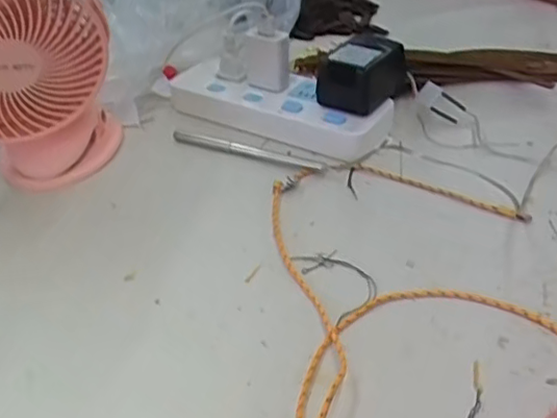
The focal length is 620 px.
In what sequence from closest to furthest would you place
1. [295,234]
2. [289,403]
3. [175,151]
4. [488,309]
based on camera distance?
[289,403] < [488,309] < [295,234] < [175,151]

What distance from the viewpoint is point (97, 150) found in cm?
55.1

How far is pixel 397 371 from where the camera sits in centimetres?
34.9

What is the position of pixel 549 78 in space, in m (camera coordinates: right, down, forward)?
(0.257, -0.124, 0.588)

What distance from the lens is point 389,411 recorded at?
12.95 inches

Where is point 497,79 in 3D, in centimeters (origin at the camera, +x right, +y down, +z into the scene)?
(20.7, -12.2, 58.7)

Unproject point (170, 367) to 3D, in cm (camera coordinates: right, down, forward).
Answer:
(-6.3, 9.2, 36.3)

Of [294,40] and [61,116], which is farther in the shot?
[294,40]

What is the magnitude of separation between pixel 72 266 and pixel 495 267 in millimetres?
290

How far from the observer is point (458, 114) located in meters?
0.554

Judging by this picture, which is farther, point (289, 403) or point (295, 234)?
point (295, 234)

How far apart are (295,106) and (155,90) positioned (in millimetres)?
161

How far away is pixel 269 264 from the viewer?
0.426m

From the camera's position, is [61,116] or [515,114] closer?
[61,116]

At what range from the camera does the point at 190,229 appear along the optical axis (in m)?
0.466

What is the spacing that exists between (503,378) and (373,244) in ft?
0.430

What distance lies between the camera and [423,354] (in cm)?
35.4

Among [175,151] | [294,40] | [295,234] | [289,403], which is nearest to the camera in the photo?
[289,403]

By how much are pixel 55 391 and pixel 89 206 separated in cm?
17.7

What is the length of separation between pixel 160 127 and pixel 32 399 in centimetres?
29.5

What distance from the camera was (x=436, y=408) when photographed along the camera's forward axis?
0.327 m

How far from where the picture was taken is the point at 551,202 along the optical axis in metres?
0.454

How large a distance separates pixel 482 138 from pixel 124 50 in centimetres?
34.9
